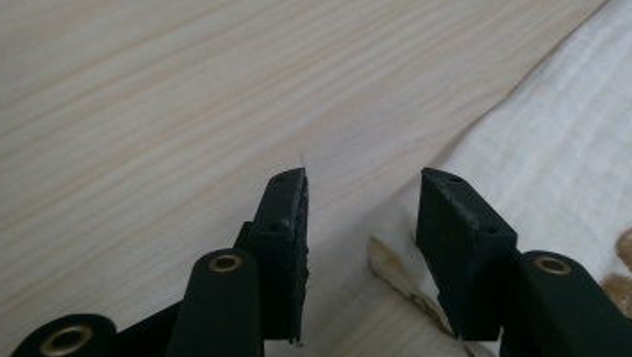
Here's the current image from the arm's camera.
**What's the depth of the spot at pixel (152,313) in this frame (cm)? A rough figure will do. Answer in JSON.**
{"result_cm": 12}

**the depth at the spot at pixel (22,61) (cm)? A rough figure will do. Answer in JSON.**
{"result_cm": 17}

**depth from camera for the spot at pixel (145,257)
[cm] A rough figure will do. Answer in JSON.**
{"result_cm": 13}

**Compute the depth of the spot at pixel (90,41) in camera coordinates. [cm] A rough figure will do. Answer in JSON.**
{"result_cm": 17}

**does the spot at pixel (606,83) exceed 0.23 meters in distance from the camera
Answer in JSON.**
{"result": false}

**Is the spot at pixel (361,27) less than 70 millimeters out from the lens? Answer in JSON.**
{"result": false}

